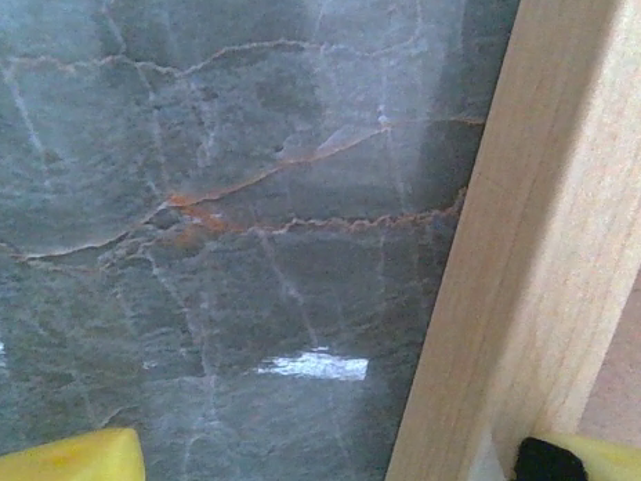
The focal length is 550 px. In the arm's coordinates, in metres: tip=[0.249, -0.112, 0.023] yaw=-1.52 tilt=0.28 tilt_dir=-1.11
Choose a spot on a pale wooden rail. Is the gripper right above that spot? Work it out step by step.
Pale wooden rail: pixel (633, 2)
Going straight down, the gripper lands at: (318, 406)
Error right in the picture: about 0.038 m
Error up in the picture: about 0.070 m
Picture right, in the arm's axes = (cos(yaw), sin(yaw)) = (cos(-1.52), sin(-1.52)) = (0.051, -0.999)
Picture up, in the arm's axes = (-sin(yaw), cos(yaw)) = (0.999, 0.051)
Move = error right * picture right + error up * picture up = 0.038 * (0.051, -0.999) + 0.070 * (0.999, 0.051) = (0.072, -0.034) m
Target = tip + move = (0.249, -0.112) + (0.072, -0.034) = (0.321, -0.146) m
Distance to move = sqrt(0.072^2 + (-0.034)^2) = 0.080 m
Lined up (within 0.02 m)? 0.080 >= 0.02, so no
